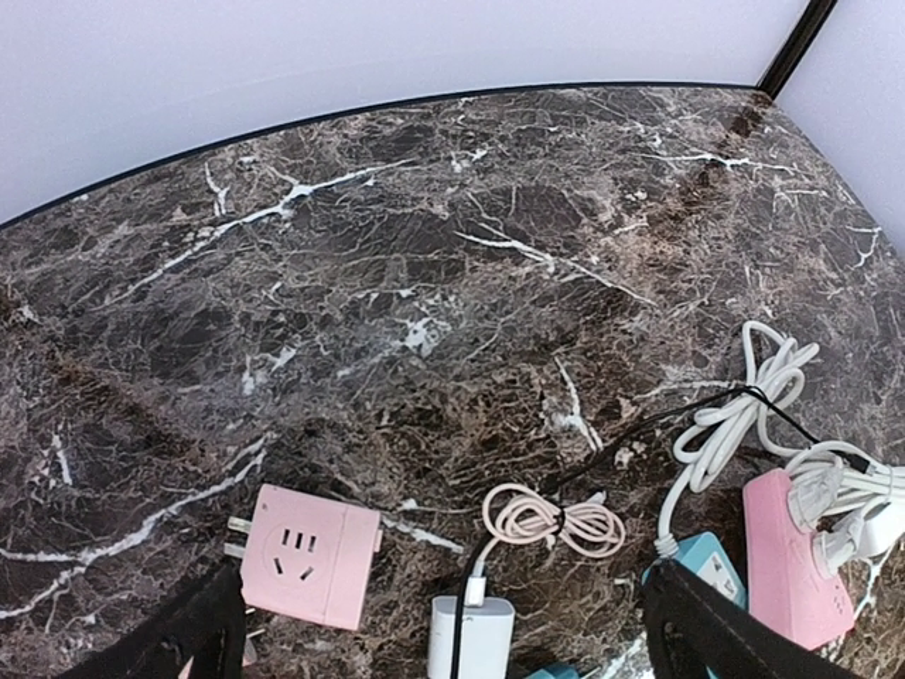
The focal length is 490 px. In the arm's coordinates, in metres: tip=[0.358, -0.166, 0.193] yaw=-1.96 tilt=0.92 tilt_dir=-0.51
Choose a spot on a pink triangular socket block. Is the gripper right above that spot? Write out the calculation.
Pink triangular socket block: at (806, 607)
Where the gripper would land: (402, 587)
Gap right in the image ≈ 0.237 m
Gap up in the image ≈ -0.043 m
Image right, in the arm's axes = (cos(yaw), sin(yaw)) = (cos(-1.96), sin(-1.96)) = (-0.379, -0.925)
Image up, in the arm's axes = (-sin(yaw), cos(yaw)) = (0.925, -0.379)
Move = gap right · image right + gap up · image up = 0.237 · (-0.379, -0.925) + (-0.043) · (0.925, -0.379) = (-0.130, -0.203) m
Target = tip + move = (0.358, -0.166) + (-0.130, -0.203) = (0.228, -0.369) m
Distance to move = √((-0.130)² + (-0.203)²) = 0.241 m
Lined up (within 0.02 m)? 0.241 ≥ 0.02, so no
